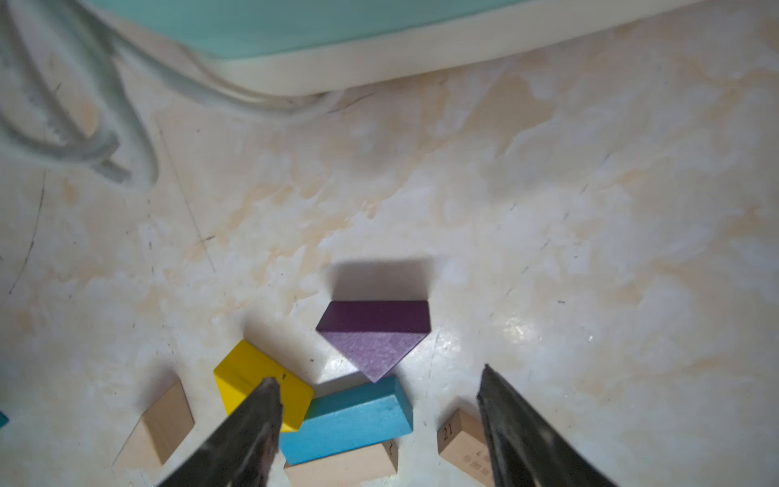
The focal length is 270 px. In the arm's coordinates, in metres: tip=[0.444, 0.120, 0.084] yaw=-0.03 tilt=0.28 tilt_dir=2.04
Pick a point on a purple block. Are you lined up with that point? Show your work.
Purple block: pixel (374, 332)
Where the gripper would land: (395, 321)
Error right in the picture ≈ -0.010 m
Error up in the picture ≈ -0.003 m
Picture right, in the arm's axes = (cos(yaw), sin(yaw)) = (cos(-0.03), sin(-0.03)) = (1.000, -0.030)
Picture up, in the arm's axes = (-sin(yaw), cos(yaw)) = (0.030, 1.000)
Move = error right × picture right + error up × picture up = -0.010 × (1.000, -0.030) + (-0.003) × (0.030, 1.000) = (-0.010, -0.003) m
New position = tip + move = (0.444, 0.120) + (-0.010, -0.003) = (0.434, 0.117) m
Length of the move = √((-0.010)² + (-0.003)²) = 0.010 m
Lined up (within 0.02 m)? 0.010 < 0.02, so yes
